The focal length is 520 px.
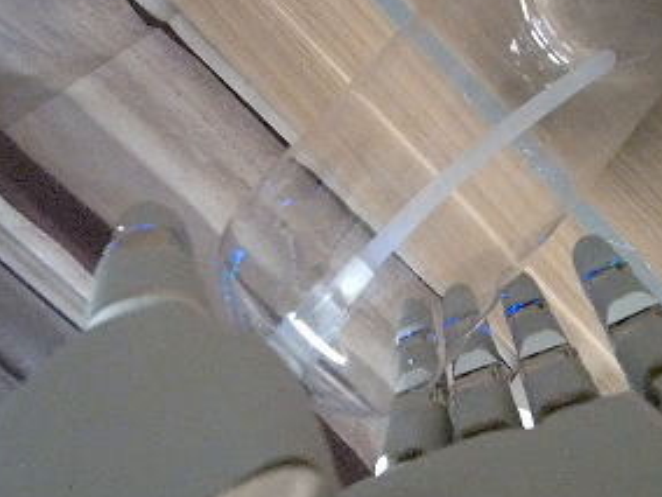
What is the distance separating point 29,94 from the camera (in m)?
0.467

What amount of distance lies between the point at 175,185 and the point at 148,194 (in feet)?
0.078

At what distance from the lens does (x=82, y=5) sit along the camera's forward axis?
517 mm

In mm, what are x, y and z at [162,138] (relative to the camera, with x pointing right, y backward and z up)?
(-143, -477, 84)

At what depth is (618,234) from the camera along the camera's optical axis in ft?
0.784

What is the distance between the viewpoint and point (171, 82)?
500 millimetres

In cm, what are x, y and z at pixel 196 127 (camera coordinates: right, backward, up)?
(-11.7, -49.2, 9.7)

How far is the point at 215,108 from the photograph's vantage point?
0.503 metres

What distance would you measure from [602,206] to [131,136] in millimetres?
382

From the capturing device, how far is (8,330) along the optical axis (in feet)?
1.291

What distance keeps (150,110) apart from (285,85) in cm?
12.5

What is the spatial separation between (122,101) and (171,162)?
0.207ft

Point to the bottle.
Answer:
(437,199)

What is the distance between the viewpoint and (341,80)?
359 mm

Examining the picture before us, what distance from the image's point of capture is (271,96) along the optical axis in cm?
49.6
